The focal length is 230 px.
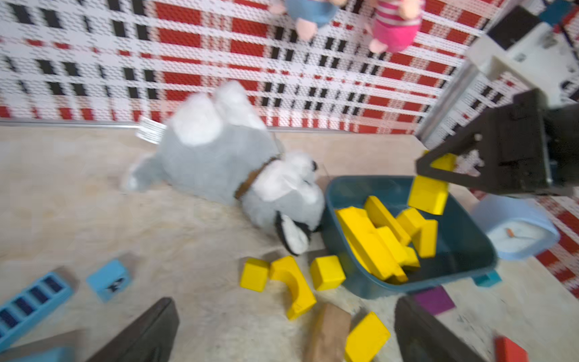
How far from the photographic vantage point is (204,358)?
0.219 metres

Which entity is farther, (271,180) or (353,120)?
(353,120)

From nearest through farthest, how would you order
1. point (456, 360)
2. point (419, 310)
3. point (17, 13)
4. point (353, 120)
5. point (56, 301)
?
point (456, 360)
point (419, 310)
point (56, 301)
point (17, 13)
point (353, 120)

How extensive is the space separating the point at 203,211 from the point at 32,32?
1.125ft

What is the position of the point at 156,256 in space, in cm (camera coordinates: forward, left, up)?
(26.8, 15.9, -8.5)

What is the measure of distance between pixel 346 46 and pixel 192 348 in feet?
1.800

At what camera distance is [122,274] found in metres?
0.224

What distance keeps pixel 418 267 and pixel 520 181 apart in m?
0.220

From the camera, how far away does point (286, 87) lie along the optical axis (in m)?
0.517

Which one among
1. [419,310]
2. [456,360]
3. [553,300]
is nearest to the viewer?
[456,360]

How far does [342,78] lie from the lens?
54.6 centimetres

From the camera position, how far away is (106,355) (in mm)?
63

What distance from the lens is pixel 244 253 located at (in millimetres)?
301

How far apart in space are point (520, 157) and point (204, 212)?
33.2cm

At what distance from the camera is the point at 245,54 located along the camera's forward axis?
1.430 ft

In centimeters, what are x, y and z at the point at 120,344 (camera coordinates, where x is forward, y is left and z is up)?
(6.7, 5.1, -4.6)

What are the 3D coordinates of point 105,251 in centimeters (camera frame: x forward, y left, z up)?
(25.7, 21.2, -7.7)

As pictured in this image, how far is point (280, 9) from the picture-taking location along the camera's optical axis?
349mm

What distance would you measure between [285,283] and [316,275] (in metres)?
0.040

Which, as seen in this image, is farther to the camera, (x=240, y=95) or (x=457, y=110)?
(x=457, y=110)

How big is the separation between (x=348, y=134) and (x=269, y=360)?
0.491 metres

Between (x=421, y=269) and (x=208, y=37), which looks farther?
(x=208, y=37)

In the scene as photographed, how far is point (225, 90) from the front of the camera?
0.310 m
